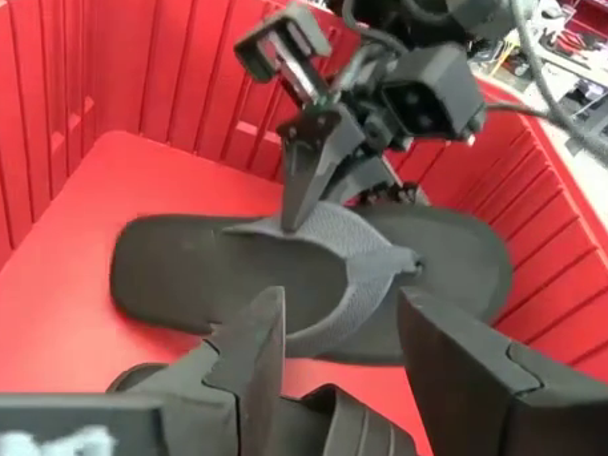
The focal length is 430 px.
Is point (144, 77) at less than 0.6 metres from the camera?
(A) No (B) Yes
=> B
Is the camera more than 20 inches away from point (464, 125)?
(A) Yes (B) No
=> B
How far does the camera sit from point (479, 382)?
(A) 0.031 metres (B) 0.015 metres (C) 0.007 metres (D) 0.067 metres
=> D
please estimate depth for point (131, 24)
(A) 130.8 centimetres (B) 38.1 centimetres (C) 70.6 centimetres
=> B
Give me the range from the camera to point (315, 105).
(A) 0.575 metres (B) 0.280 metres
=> B
